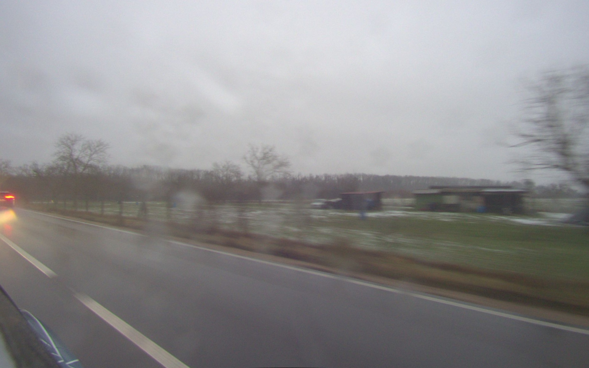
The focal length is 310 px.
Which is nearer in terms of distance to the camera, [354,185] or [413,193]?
[413,193]

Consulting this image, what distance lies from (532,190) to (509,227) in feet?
48.0

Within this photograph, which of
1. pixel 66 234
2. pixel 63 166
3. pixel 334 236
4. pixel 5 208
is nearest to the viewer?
pixel 66 234

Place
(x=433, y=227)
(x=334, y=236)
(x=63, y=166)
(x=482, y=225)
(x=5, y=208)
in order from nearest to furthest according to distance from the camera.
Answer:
(x=334, y=236) → (x=433, y=227) → (x=482, y=225) → (x=5, y=208) → (x=63, y=166)

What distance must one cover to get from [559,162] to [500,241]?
7.85m

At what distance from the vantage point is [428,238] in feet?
50.3

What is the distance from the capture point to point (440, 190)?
116ft

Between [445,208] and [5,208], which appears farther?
[445,208]

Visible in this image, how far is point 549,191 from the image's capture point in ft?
61.9

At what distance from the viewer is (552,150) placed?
18.7m

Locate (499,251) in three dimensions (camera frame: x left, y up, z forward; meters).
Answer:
(-8.41, -2.67, 12.29)

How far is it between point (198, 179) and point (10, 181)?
1800 inches

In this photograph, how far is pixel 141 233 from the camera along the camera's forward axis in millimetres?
12734

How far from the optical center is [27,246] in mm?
8112

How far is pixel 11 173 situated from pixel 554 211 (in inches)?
4257

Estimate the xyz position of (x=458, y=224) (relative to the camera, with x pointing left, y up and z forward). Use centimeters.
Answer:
(-1283, -309, 2334)

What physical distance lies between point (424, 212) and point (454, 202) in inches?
134

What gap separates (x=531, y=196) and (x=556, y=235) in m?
18.3

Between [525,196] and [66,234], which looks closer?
[66,234]

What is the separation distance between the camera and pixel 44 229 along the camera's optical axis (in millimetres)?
12556

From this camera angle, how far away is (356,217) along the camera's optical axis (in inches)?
1176

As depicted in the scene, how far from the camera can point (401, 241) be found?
14.7m

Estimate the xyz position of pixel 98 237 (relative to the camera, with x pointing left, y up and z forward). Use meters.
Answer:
(6.19, -1.73, 9.92)
